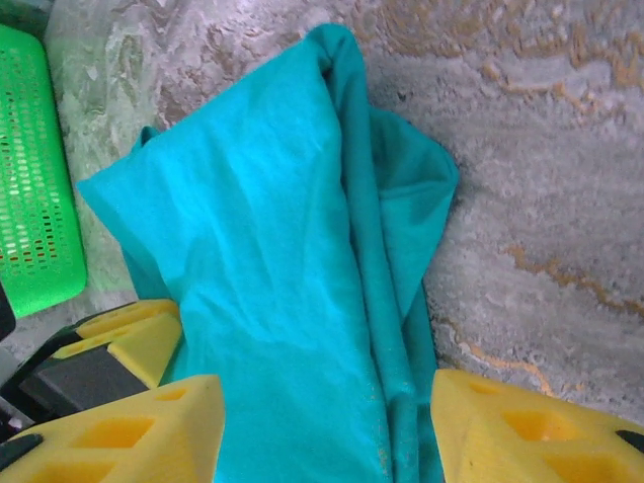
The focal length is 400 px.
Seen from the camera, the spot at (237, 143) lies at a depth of 5.1in.
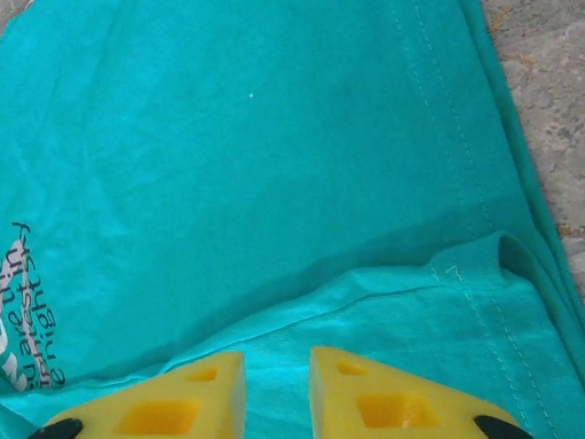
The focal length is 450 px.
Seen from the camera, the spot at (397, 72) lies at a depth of 5.4in.
